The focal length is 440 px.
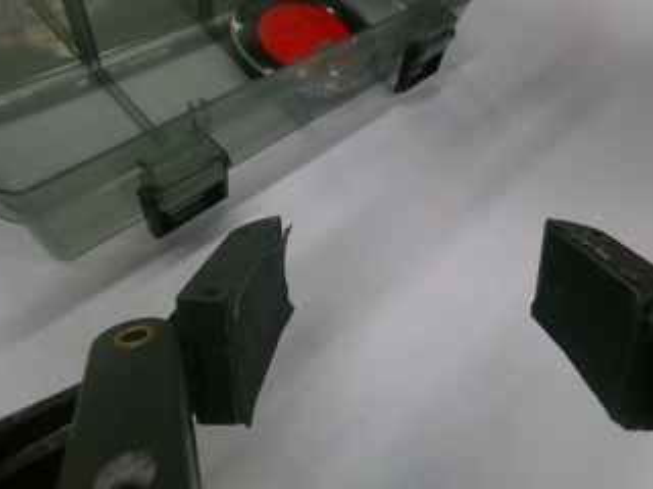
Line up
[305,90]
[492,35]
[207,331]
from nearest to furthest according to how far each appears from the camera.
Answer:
1. [207,331]
2. [305,90]
3. [492,35]

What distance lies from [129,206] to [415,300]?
0.317ft

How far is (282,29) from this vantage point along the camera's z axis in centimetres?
18.6

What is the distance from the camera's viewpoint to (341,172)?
0.174 meters

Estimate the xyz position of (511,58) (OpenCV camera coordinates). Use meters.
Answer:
(0.100, -0.101, 0.230)

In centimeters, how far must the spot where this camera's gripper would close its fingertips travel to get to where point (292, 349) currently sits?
5.3

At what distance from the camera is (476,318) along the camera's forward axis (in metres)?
0.159

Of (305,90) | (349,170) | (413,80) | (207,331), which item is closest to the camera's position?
(207,331)

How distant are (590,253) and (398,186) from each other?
0.342 ft

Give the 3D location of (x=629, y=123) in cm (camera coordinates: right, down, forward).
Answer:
(16.8, -6.8, 23.0)

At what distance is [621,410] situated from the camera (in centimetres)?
6.8

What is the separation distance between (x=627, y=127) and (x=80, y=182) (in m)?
0.257

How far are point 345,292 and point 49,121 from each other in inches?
4.48

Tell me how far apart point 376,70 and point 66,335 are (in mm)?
144

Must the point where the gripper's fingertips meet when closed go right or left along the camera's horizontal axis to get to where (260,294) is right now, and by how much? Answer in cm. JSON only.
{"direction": "left", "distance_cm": 3.2}

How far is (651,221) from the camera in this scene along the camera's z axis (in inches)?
7.93

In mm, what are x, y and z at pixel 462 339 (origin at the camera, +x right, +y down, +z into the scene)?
(49, 34, 154)

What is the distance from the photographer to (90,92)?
16.4 cm

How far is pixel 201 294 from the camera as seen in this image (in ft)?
0.239

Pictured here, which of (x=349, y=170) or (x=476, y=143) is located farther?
(x=476, y=143)

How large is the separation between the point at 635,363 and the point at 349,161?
12.9 centimetres

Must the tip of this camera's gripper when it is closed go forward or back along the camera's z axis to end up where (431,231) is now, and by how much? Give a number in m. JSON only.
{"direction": "forward", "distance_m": 0.061}

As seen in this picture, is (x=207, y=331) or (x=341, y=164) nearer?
(x=207, y=331)

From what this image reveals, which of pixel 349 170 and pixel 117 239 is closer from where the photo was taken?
pixel 117 239

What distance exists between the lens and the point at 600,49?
254 mm

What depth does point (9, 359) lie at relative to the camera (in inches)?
4.91

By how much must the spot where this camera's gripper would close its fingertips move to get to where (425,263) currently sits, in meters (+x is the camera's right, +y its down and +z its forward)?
(0.017, 0.005, 0.054)
